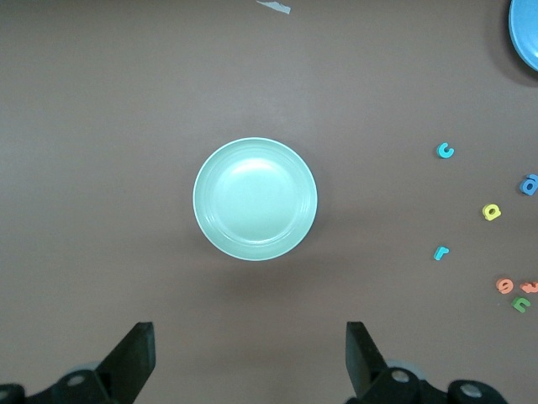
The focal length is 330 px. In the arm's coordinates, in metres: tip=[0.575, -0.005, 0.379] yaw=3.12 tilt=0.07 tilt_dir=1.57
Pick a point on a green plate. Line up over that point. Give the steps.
Green plate: at (255, 195)
Where the gripper would land: (265, 207)
Offset right in the image ~ -0.015 m
Offset up in the image ~ 0.020 m
Image right, in the arm's axes = (cos(yaw), sin(yaw)) = (cos(3.12), sin(3.12)) = (-1.000, 0.022)
Image up, in the arm's axes = (-sin(yaw), cos(yaw)) = (-0.022, -1.000)
Move = offset right * image right + offset up * image up = -0.015 * (-1.000, 0.022) + 0.020 * (-0.022, -1.000) = (0.015, -0.020) m
Goal = tip + move = (0.575, -0.005) + (0.015, -0.020) = (0.590, -0.025) m
Length of the move = sqrt(0.015**2 + (-0.020)**2) = 0.025 m
Already lined up (within 0.02 m)? 0.025 >= 0.02, so no
